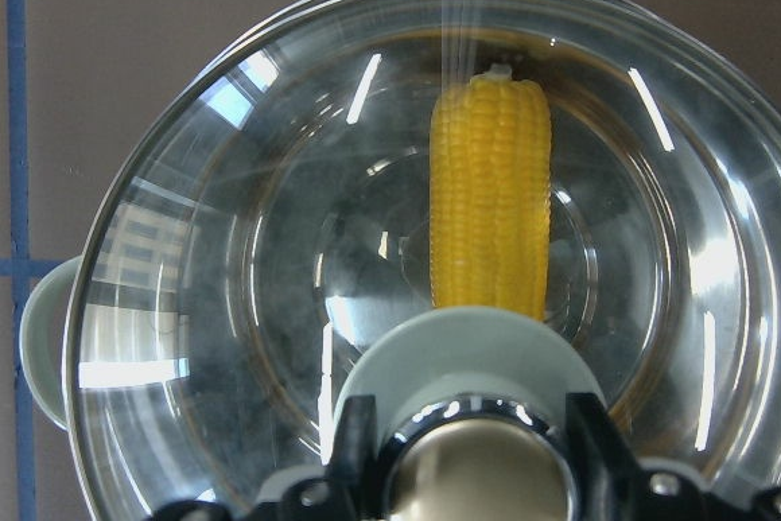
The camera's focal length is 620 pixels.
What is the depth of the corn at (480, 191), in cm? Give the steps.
Physical size: about 4.6 cm
Opposite edges: (432, 191), (549, 193)
Size in the image = sqrt((549 - 432)^2 + (193 - 191)^2) = 117 px
Distance from the camera = focal length * physical size / size in the image = 620 * 4.6 / 117 = 24.4 cm
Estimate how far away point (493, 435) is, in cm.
13.1
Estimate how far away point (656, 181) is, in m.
0.24
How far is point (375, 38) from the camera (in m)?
0.21
